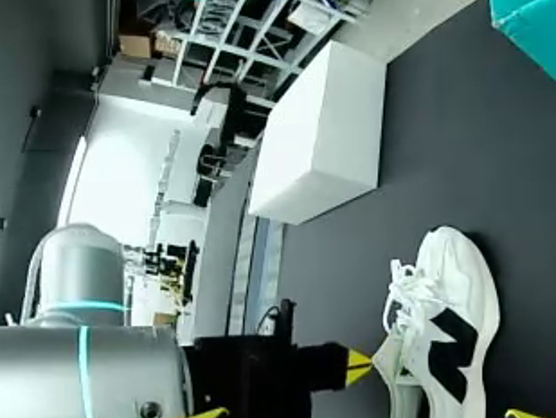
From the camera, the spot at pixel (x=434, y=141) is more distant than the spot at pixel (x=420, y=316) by 0.19 metres.
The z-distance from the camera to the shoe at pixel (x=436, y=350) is 0.35 metres.
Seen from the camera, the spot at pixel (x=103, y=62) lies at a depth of 4.70 metres.
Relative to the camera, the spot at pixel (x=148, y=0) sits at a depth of 3.11 metres.
